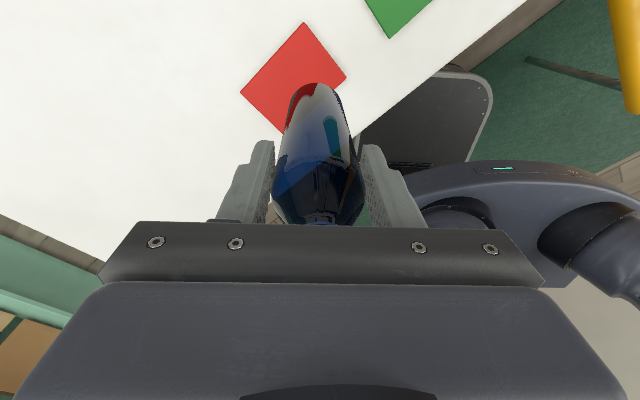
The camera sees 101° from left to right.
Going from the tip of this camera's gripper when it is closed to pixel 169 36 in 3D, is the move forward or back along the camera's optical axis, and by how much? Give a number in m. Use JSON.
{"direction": "forward", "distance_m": 0.183}

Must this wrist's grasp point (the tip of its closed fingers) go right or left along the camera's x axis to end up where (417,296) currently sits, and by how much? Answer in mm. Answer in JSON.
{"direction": "right", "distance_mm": 24}

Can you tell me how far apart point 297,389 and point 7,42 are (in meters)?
0.555

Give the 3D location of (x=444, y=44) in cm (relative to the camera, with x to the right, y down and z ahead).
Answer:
(16.8, -21.0, 35.8)

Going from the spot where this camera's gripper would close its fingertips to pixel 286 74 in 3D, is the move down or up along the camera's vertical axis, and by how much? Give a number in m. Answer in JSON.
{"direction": "up", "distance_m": 0.150}

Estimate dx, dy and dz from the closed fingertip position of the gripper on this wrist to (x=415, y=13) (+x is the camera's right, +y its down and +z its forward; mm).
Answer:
(121, -208, 170)

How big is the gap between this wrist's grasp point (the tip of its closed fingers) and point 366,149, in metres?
0.030

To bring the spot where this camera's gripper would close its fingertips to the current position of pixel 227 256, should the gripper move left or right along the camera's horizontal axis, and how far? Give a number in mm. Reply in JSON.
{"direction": "left", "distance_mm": 22}

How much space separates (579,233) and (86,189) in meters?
0.902

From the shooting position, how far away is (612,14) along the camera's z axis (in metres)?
0.589

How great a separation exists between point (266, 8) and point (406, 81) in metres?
0.211

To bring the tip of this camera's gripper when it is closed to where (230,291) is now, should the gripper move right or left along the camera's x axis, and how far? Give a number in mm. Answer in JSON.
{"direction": "left", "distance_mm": 19}

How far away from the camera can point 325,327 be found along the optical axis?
0.054 meters

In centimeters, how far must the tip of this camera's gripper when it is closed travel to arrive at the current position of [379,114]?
29.2

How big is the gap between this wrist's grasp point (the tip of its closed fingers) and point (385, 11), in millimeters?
281

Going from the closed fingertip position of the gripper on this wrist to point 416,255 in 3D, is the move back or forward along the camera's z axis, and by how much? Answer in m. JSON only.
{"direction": "back", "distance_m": 0.090}

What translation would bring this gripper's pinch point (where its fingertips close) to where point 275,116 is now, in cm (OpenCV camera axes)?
(-6.7, -10.2, 24.5)

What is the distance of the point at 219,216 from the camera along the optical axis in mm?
98

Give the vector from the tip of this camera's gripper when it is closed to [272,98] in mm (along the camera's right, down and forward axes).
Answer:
(-69, -123, 228)

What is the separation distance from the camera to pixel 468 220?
17.14 inches
